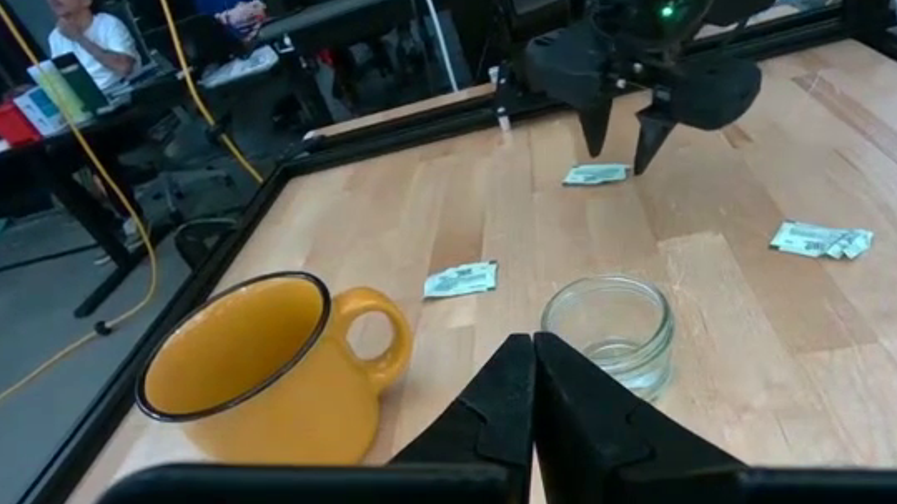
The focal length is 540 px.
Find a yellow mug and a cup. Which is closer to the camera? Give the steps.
Yellow mug: pixel (258, 411), depth ≈ 26.7 cm
Cup: pixel (606, 313), depth ≈ 33.1 cm
Compare the depths: 26.7 < 33.1
Closer: yellow mug
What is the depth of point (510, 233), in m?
0.495
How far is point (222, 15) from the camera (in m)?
2.129
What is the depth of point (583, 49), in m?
0.393
